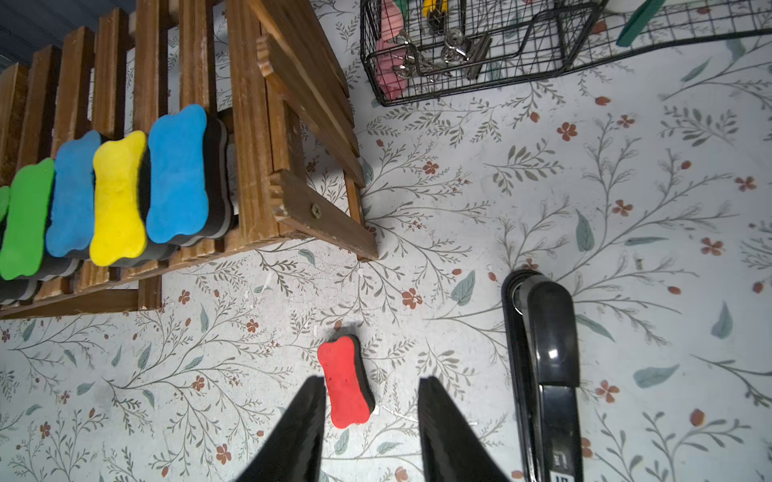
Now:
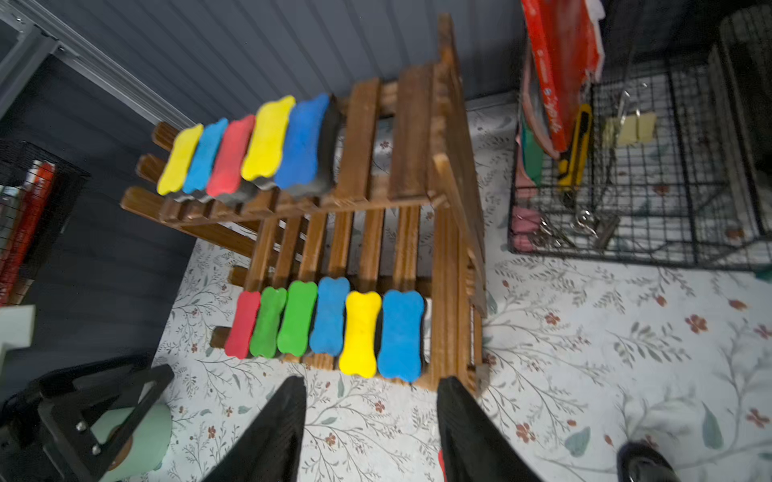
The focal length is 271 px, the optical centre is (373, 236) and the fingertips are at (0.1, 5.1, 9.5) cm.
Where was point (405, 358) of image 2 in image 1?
[185, 202]
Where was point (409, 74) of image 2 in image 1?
out of view
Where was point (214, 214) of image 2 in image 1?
out of view
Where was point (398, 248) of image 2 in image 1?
[182, 74]
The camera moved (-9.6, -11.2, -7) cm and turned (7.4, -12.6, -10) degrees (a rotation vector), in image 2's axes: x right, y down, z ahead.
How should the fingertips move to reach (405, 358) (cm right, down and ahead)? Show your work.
Match in image 1: (185, 202)
Lens distortion: small
Without the rotation = (185, 202) rotated by (-7.4, 12.6, 10) degrees = (269, 216)
Shift in y = 216 - 358 = -142 px
Pixels from centre = 216 - 236 = -20 px
Depth = (focal length × move down - pixels from centre × move ahead) / shift = (271 × (-11.2) - (-20) × (-7)) / (-142) = (-3035.2 - 140) / (-142) = -3175.2 / (-142) = 22.4 cm
Right of the camera ≈ 2.6 cm
Down from the camera ≈ 9.5 cm
Offset = (right, down, depth) - fingertips = (2.6, 9.5, 22.4) - (0.1, 5.1, 9.5) = (2.5, 4.4, 12.9) cm
Between the fingers? no
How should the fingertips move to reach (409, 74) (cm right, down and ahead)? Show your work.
Match in image 1: out of view, so can't triangulate
Estimated depth ≈ 20.2 cm
Right of the camera ≈ 2.7 cm
Down from the camera ≈ -11.3 cm
Offset = (right, down, depth) - fingertips = (2.7, -11.3, 20.2) - (0.1, 5.1, 9.5) = (2.6, -16.4, 10.7) cm
Between the fingers? no
